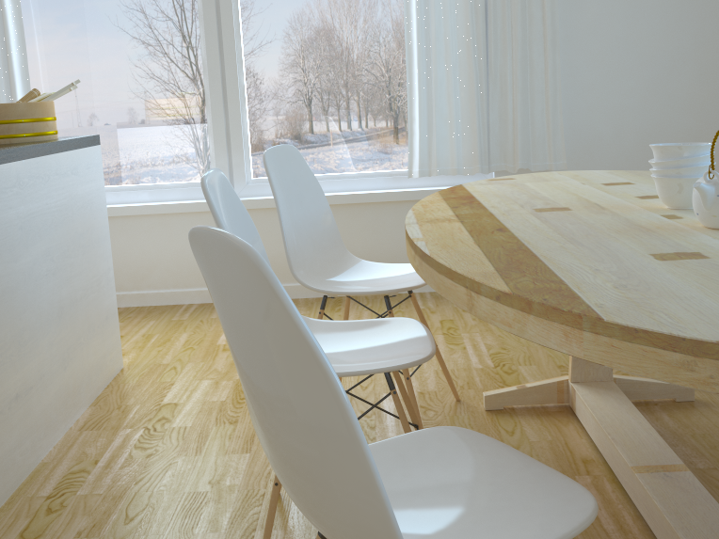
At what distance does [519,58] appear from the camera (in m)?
4.04

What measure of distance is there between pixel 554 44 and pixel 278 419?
3.45m

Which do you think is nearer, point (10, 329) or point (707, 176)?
point (707, 176)

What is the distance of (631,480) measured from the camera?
212 cm

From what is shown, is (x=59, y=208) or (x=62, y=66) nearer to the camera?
(x=59, y=208)

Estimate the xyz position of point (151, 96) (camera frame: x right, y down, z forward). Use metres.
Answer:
(-1.09, -0.90, 4.28)

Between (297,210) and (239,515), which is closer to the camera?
(239,515)

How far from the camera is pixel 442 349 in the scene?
342 cm

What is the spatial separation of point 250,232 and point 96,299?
1.30 metres

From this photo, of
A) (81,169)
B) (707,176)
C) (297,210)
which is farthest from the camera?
(81,169)

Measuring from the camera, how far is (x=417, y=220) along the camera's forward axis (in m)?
2.10

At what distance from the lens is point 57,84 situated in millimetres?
4270

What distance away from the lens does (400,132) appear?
4315 mm

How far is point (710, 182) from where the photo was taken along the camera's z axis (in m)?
1.74

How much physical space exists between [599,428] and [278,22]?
2.73 meters

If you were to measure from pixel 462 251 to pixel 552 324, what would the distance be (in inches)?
17.9

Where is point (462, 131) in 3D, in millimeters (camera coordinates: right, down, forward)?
(510, -686, 4107)

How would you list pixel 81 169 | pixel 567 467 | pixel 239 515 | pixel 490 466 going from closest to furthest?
pixel 490 466
pixel 239 515
pixel 567 467
pixel 81 169

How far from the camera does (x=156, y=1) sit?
4183 millimetres

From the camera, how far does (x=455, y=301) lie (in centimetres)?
152

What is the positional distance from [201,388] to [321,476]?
2.18 metres

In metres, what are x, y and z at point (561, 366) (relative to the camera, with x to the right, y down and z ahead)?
(0.75, 0.36, 3.15)

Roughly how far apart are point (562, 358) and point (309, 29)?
212 centimetres
